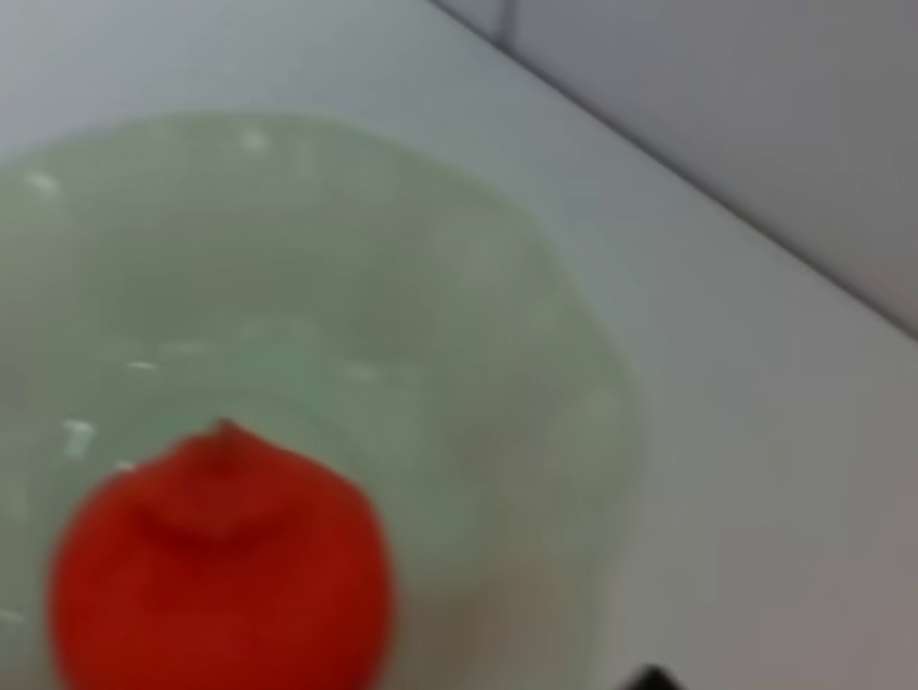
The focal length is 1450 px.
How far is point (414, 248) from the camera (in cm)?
41.3
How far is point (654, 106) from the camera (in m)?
0.470
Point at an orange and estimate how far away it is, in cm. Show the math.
Location: (224, 597)
Opposite edges: (63, 683), (381, 524)
Apparent size = sqrt((381 - 63)**2 + (683 - 524)**2) = 356 px
Actual size ~ 8.4 cm
Depth = focal length * actual size / apparent size = 1450 * 8.4 / 356 = 34.2 cm
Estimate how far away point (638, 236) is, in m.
0.466
